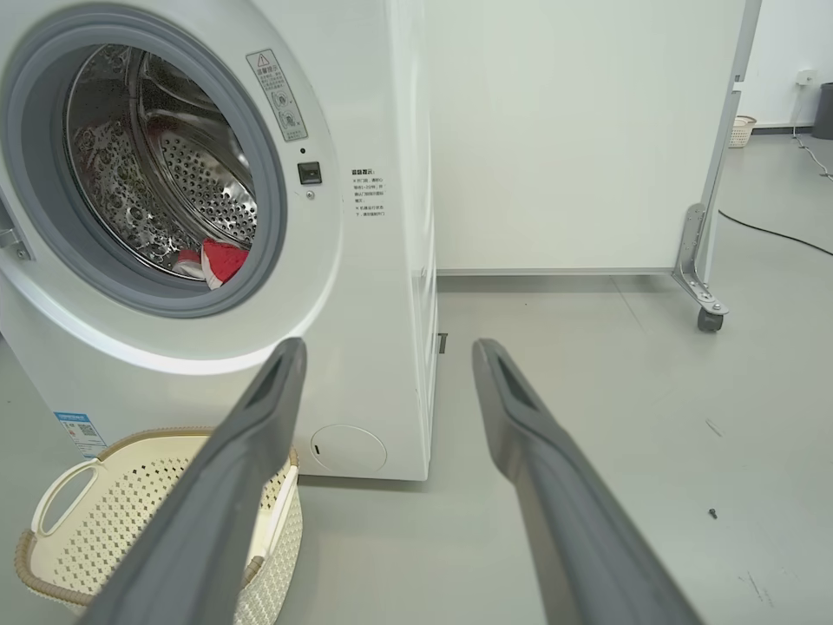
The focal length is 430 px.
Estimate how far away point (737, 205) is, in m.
1.41
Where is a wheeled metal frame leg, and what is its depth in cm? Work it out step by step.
Position in the image: (709, 322)
Endpoints: (685, 219), (707, 330)
Span in the image = sqrt((707 - 685)^2 + (330 - 219)^2) = 113 px
Actual span: about 23.4 cm
Depth = focal length * actual span / span in the image = 430 * 23.4 / 113 = 89.0 cm
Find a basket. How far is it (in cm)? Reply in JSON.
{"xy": [69, 554], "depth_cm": 47.0}
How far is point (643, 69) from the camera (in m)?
0.74
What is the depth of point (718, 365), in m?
0.77
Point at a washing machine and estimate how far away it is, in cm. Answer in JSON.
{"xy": [127, 172], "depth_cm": 70.1}
